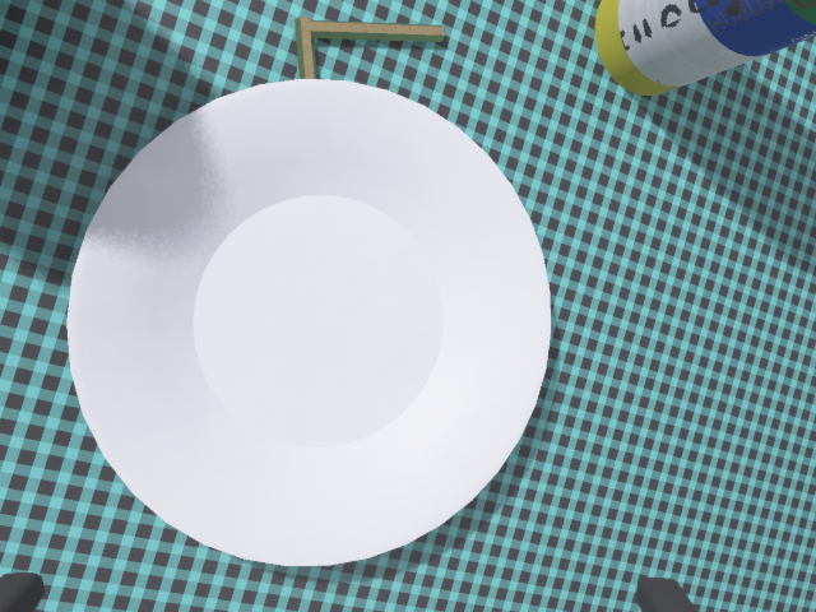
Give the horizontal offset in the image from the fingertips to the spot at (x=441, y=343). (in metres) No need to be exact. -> Right: 0.02 metres
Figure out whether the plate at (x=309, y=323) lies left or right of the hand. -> Left
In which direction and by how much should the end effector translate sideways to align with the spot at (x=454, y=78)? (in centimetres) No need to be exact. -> Right: 3 centimetres
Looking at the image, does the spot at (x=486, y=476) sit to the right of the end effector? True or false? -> True
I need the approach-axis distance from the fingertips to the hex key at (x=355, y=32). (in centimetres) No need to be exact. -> 16 centimetres
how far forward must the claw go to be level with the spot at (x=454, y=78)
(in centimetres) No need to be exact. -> 18 centimetres
